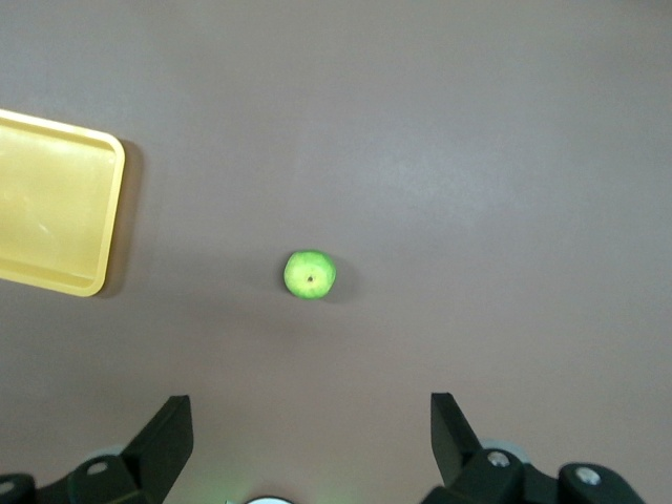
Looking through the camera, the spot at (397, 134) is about 63.7 centimeters away.
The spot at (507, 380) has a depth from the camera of 66.9 centimeters.
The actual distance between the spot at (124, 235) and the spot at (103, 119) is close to 19.1 centimeters.
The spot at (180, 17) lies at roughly 63.2 centimeters from the camera.
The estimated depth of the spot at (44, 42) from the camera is 64.4 centimeters.
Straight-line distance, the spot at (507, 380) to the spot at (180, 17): 78.6 centimeters.
